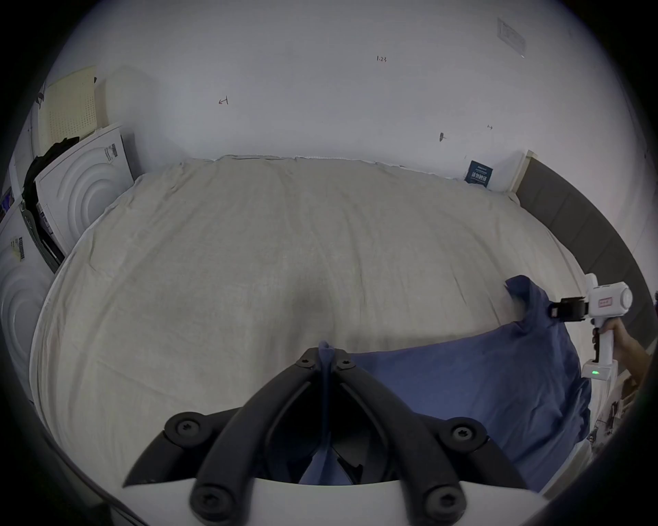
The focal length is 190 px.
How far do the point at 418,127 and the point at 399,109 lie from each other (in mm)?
119

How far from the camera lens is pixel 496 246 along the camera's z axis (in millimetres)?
380

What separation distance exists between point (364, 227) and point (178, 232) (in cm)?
37.7

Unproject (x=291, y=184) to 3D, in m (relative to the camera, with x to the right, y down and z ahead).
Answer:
(-0.101, -0.211, 0.480)

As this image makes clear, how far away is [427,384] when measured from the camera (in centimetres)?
17.4

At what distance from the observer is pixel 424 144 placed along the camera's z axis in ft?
2.349

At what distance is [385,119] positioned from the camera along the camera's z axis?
0.648 meters

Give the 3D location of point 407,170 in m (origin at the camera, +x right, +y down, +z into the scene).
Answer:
(0.330, -0.399, 0.725)

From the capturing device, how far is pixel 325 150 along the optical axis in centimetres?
75.7

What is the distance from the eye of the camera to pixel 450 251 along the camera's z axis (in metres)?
0.343

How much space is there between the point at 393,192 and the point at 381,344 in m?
0.430

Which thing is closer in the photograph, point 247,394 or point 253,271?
point 247,394

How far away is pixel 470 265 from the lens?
32.0 centimetres

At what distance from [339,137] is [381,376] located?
84.8cm

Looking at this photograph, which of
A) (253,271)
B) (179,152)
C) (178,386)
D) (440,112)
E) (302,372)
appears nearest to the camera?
(302,372)

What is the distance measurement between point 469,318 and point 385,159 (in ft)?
2.554

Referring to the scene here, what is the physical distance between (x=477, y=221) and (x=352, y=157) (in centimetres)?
57.8

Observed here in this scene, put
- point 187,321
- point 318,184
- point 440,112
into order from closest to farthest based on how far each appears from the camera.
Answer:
point 187,321
point 318,184
point 440,112

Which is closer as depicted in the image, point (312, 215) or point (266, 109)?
point (312, 215)

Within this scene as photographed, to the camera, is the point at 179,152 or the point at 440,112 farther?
the point at 179,152

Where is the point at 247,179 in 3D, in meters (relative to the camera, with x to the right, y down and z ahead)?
(-0.231, -0.239, 0.491)

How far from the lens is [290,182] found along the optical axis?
48.7 cm

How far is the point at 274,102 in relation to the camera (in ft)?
1.950
